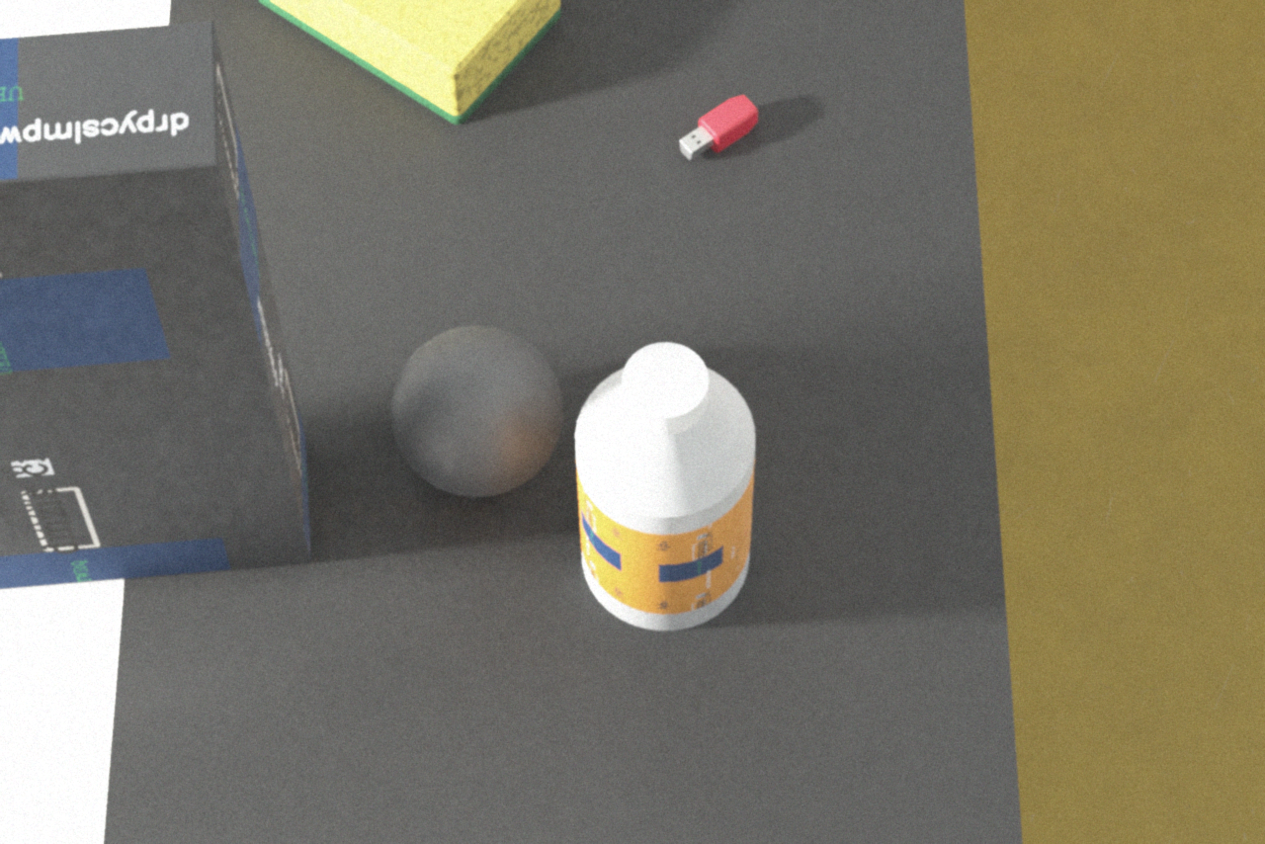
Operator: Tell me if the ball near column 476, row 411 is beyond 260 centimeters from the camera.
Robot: No.
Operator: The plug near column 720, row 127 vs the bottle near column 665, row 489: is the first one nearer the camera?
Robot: No.
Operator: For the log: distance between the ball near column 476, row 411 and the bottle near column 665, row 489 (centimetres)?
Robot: Roughly 10 centimeters.
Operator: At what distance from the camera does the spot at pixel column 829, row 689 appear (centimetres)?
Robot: Roughly 119 centimeters.
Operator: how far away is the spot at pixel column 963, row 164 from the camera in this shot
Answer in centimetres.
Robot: Roughly 130 centimeters.
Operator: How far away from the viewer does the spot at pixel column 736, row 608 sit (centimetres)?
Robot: Roughly 120 centimeters.
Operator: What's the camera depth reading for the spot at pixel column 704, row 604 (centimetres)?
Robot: Roughly 119 centimeters.
